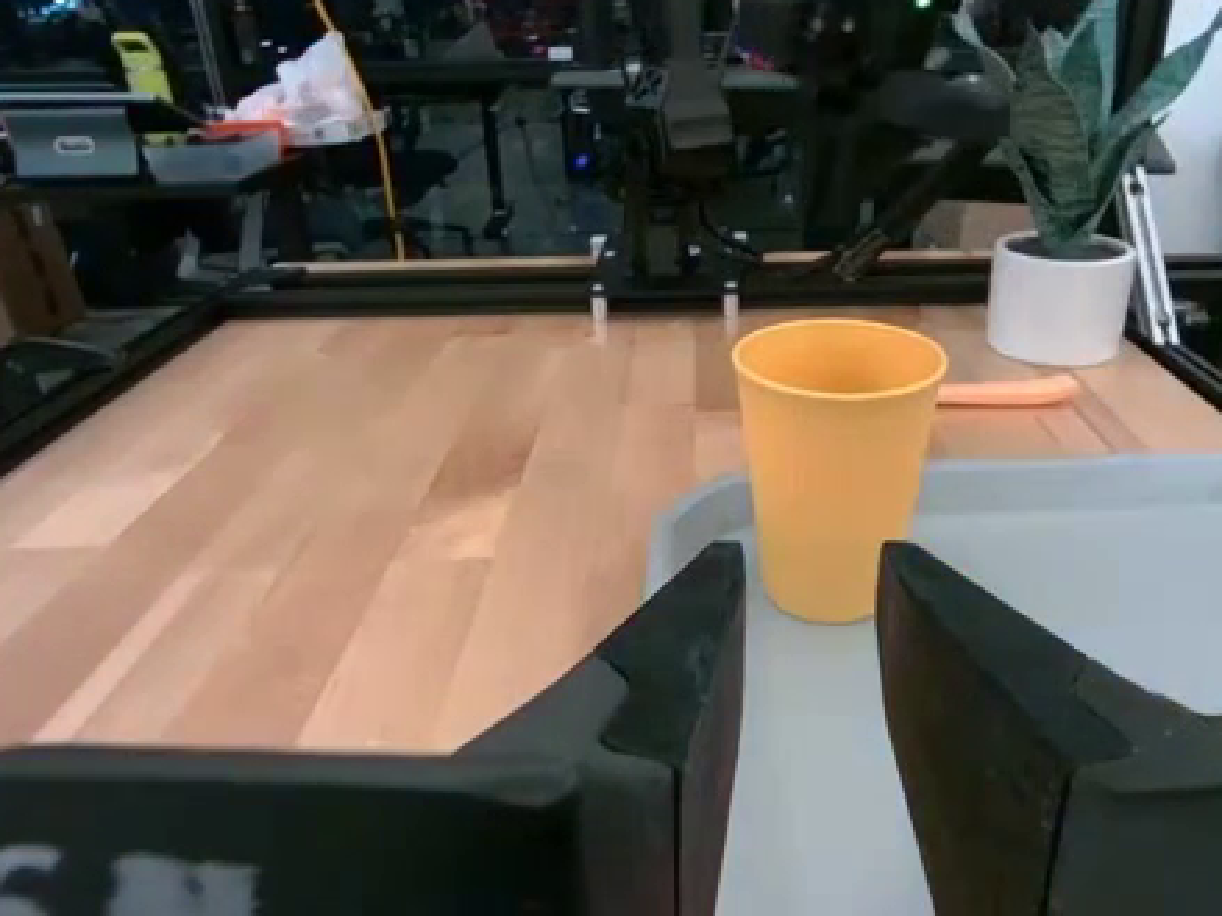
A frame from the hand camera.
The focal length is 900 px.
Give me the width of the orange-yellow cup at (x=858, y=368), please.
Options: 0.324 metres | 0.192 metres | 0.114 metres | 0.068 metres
0.068 metres
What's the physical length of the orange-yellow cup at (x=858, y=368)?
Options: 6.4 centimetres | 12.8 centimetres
12.8 centimetres
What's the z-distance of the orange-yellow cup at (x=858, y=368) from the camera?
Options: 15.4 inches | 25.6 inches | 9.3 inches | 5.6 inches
15.4 inches
